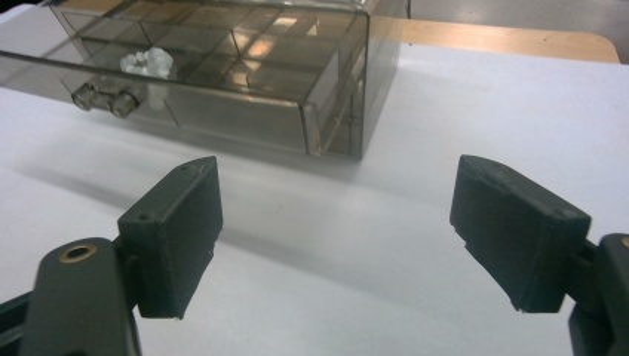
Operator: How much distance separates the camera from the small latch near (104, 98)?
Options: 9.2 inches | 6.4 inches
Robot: 6.4 inches
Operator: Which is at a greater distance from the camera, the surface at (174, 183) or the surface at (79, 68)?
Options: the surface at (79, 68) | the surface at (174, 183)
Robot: the surface at (79, 68)
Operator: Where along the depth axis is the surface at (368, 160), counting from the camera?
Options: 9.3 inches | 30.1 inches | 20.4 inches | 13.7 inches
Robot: 9.3 inches
